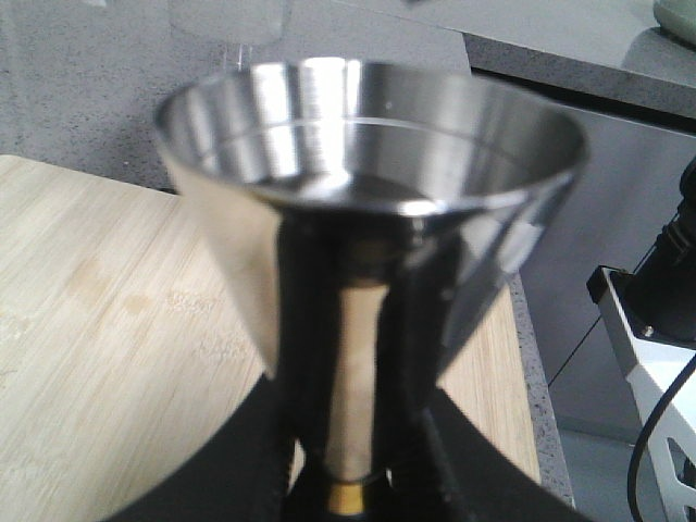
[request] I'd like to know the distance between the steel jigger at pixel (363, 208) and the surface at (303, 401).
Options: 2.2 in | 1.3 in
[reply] 1.3 in
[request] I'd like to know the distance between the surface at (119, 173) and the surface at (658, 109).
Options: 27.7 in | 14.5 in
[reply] 27.7 in
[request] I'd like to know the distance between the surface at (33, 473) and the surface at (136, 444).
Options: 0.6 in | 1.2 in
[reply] 1.2 in
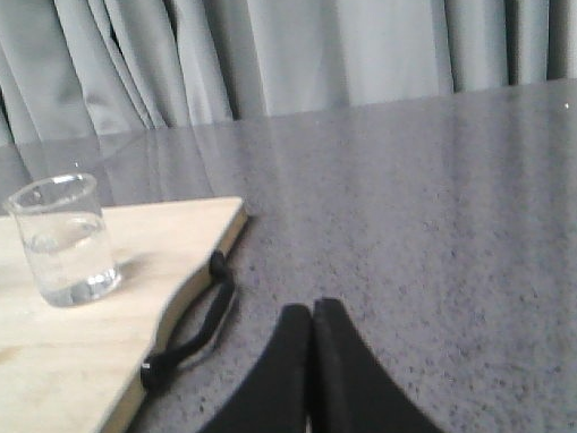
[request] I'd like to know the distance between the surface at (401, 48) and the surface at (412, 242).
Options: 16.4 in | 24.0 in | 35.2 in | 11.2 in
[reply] 16.4 in
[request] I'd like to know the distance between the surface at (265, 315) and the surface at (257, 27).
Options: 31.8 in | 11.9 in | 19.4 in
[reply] 19.4 in
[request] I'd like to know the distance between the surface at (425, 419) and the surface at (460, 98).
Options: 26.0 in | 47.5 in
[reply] 26.0 in
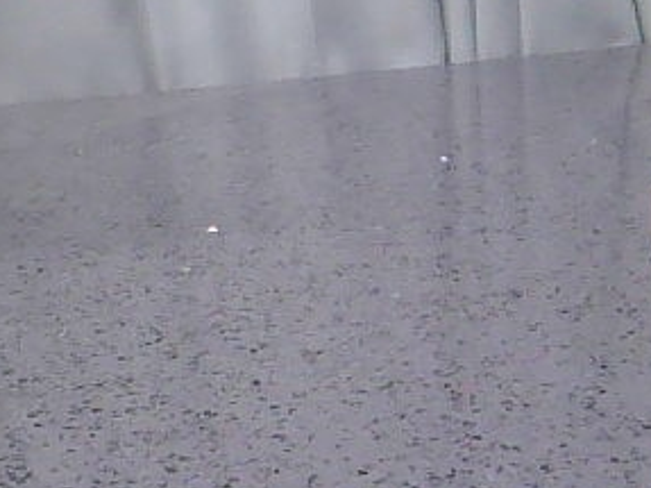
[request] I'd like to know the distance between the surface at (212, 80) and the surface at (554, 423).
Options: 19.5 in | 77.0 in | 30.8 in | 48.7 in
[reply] 19.5 in
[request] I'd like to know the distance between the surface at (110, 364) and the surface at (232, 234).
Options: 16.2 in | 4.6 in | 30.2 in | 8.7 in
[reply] 4.6 in
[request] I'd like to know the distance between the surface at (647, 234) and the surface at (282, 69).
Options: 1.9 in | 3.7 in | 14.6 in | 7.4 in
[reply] 14.6 in
